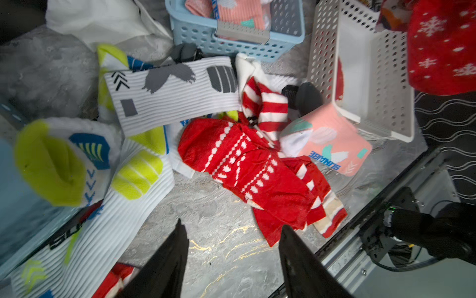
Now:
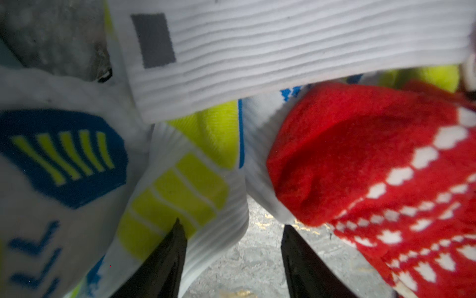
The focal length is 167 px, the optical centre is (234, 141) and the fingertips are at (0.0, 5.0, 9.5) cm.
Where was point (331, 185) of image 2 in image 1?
[200, 151]
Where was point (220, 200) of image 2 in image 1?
[159, 169]
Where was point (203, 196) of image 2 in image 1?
[152, 167]
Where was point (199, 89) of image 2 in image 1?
[147, 122]
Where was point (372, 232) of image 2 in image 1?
[221, 168]
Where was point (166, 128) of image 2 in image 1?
[130, 141]
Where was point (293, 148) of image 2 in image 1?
[187, 141]
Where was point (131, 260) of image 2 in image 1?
[121, 196]
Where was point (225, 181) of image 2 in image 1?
[161, 160]
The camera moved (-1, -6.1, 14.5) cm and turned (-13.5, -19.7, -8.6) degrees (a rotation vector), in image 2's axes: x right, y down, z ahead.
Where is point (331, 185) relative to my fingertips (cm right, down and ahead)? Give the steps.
In image 1: (200, 151)
Lens distortion: small
Corrected for the turn = (200, 151) rotated by (13.5, 19.7, 8.6) degrees = (260, 110)
Parallax in y = 110 − 185 = -75 px
Pixels from centre = 110 − 141 = -31 px
Depth = (focal length × move down − pixels from centre × move ahead) ÷ parallax = (167 × (-6.1) − (-31) × 14.5) ÷ (-75) = (-1018.7 − (-449.5)) ÷ (-75) = -569.2 ÷ (-75) = 7.6 cm
Right of the camera = (x − centre x) × depth ÷ focal length = (331 − 234) × 7.6 ÷ 167 = 4.4 cm
Down from the camera = (y − centre y) × depth ÷ focal length = (185 − 141) × 7.6 ÷ 167 = 2.0 cm
Offset = (right, down, depth) − fingertips = (4.4, 2.0, 7.6) − (0.0, 5.0, 9.5) = (4.4, -3.0, -1.9) cm
If I closed now, would that point be between the fingertips? no
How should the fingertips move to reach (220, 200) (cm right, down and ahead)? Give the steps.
In image 1: (159, 169)
Lens distortion: small
Corrected for the turn = (159, 169) rotated by (13.5, 19.7, 8.6) degrees = (221, 122)
Parallax in y = 122 − 200 = -78 px
Pixels from centre = 122 − 141 = -19 px
Depth = (focal length × move down − pixels from centre × move ahead) ÷ parallax = (167 × (-6.1) − (-19) × 14.5) ÷ (-78) = (-1018.7 − (-275.5)) ÷ (-78) = -743.2 ÷ (-78) = 9.5 cm
Right of the camera ≈ -0.8 cm
Down from the camera ≈ 3.2 cm
Offset = (right, down, depth) − fingertips = (-0.8, 3.2, 9.5) − (0.0, 5.0, 9.5) = (-0.8, -1.8, 0.0) cm
If I closed now, would that point be between the fingertips? maybe
